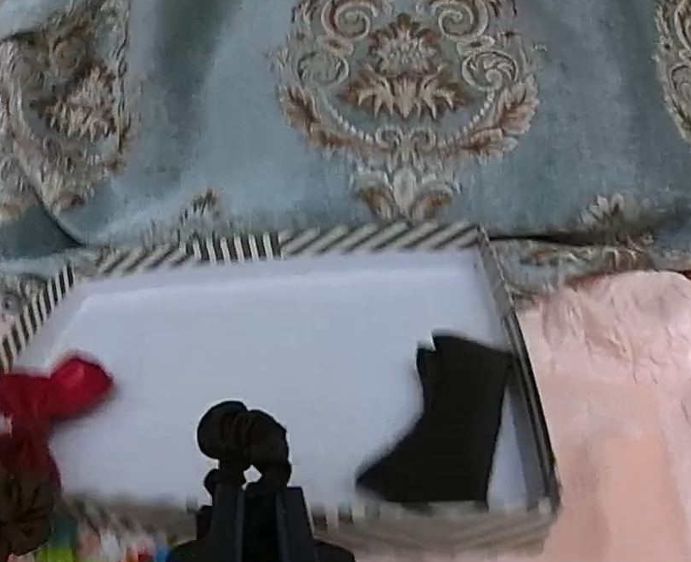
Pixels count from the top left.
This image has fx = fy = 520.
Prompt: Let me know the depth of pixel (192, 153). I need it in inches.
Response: 17.1 inches from the camera.

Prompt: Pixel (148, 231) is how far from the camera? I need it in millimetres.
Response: Approximately 445 millimetres.

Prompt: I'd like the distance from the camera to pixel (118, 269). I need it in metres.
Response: Close to 0.396 metres.

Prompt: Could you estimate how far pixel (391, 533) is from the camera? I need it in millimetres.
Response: 185 millimetres from the camera.

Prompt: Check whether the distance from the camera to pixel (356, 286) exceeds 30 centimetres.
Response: yes

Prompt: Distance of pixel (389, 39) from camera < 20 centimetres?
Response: no

